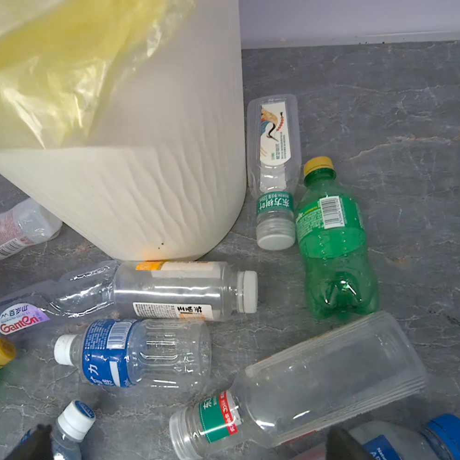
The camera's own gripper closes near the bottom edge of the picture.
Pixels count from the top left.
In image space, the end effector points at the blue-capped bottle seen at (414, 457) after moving down.
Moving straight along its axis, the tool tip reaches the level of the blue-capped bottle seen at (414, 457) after 7.3 centimetres.
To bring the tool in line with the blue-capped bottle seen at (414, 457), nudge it right.
